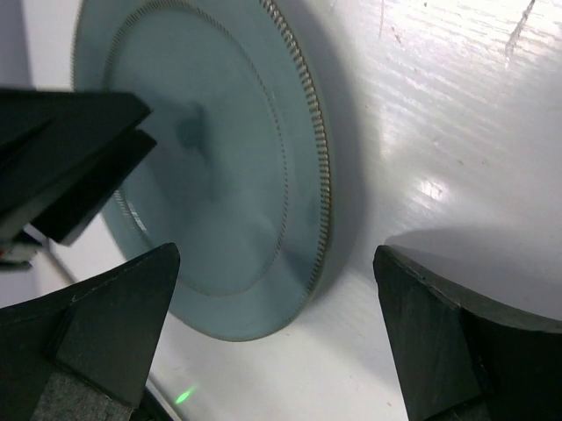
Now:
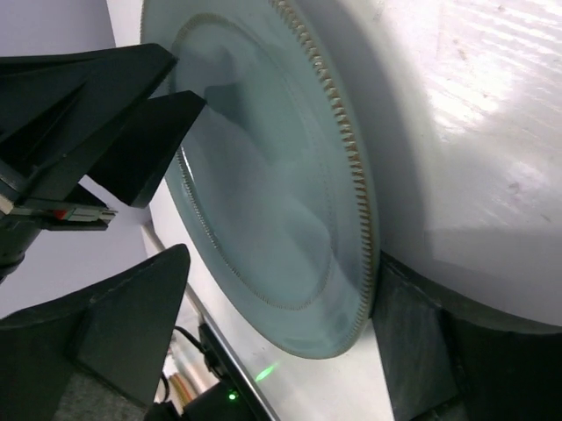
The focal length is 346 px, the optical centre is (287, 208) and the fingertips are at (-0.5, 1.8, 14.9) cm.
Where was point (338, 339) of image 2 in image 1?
[281, 313]
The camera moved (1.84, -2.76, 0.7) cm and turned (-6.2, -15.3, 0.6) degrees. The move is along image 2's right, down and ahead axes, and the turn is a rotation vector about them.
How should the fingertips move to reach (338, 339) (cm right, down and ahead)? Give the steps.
In image 1: (281, 313)
Lens distortion: small
Corrected for the turn = (281, 313) rotated by (6.2, 15.3, -0.6) degrees = (375, 275)
Shift in y = 275 − 339 = -64 px
Pixels from centre = 275 − 208 = 67 px
Depth = (focal length × move down − pixels from centre × move ahead) ÷ shift = (346 × (-2.76) − 67 × 0.7) ÷ (-64) = (-954.96 − 46.9) ÷ (-64) = -1001.86 ÷ (-64) = 15.7 cm
Right of the camera = (x − centre x) × depth ÷ focal length = (338 − 287) × 15.7 ÷ 346 = 2.3 cm
Down from the camera = (y − centre y) × depth ÷ focal length = (339 − 208) × 15.7 ÷ 346 = 5.9 cm
From the fingertips = (right, down, depth) − fingertips = (2.3, 5.9, 15.7) − (-0.5, 1.8, 14.9) = (2.8, 4.1, 0.8) cm
Between the fingers? no
